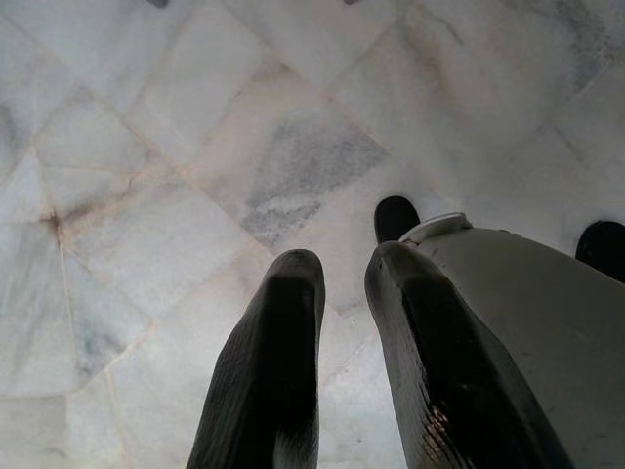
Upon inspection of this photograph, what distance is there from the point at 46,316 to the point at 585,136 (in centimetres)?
98.5

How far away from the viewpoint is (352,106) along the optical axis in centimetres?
65.0

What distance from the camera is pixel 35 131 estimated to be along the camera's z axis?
731 mm

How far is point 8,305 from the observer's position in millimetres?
750

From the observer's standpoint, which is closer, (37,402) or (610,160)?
(610,160)

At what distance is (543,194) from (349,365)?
1.371 ft

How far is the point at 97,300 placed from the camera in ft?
2.383

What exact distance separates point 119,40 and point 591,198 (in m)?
0.839

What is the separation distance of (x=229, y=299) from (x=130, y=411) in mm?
290

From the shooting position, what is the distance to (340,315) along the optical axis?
666mm

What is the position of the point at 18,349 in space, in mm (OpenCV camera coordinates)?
(-573, 218, 751)

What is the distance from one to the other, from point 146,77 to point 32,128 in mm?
245

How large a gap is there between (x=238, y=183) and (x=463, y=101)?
15.42 inches

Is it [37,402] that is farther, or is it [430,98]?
[37,402]

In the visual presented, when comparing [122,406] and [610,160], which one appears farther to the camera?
[122,406]

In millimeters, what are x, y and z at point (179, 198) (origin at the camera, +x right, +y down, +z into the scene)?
(-243, -64, 696)

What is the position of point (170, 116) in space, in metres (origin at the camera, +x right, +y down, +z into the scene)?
(-0.259, -0.209, 0.693)

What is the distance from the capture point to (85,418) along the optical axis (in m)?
0.740

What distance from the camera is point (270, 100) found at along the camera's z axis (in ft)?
2.187

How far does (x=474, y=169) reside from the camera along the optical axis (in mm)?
631

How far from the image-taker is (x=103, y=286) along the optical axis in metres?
0.724
